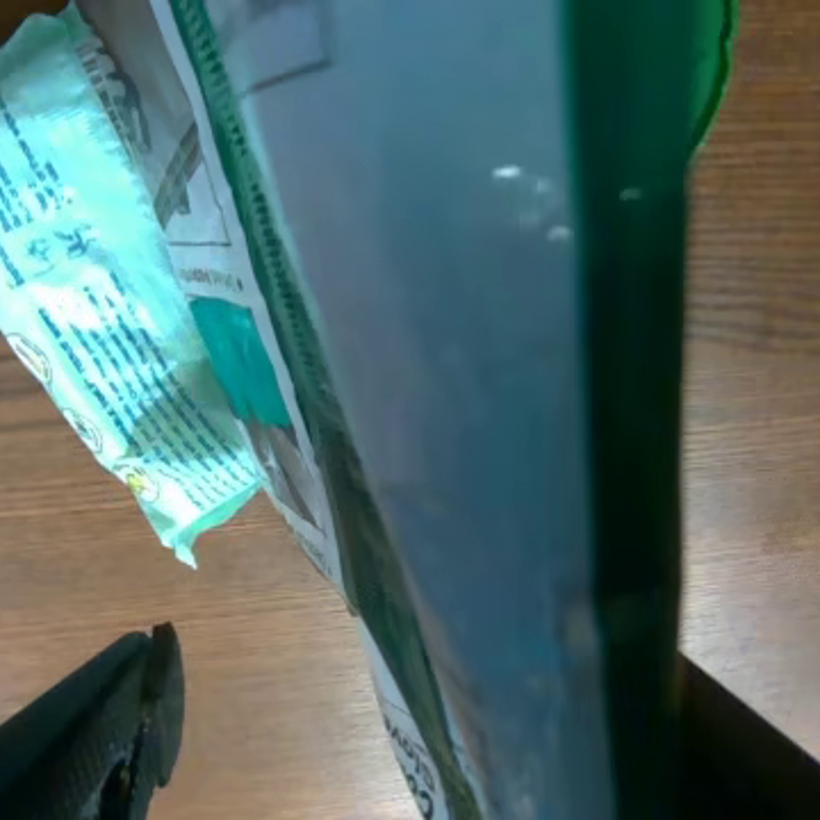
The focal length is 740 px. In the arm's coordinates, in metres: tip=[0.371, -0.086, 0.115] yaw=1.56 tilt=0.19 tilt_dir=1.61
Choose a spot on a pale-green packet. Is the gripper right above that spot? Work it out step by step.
Pale-green packet: at (5, 167)
Going straight down, the gripper lands at: (305, 354)
Gap right in the image ≈ -0.054 m
Gap up in the image ≈ 0.056 m
Image right, in the arm's axes = (cos(yaw), sin(yaw)) = (cos(1.56), sin(1.56)) = (0.011, 1.000)
Image up, in the arm's axes = (-sin(yaw), cos(yaw)) = (-1.000, 0.011)
Move = gap right × image right + gap up × image up = -0.054 × (0.011, 1.000) + 0.056 × (-1.000, 0.011) = (-0.057, -0.053) m
Target = tip + move = (0.371, -0.086) + (-0.057, -0.053) = (0.314, -0.139) m
Distance to move = √((-0.057)² + (-0.053)²) = 0.078 m
Lined up (within 0.02 m)? 0.078 ≥ 0.02, so no
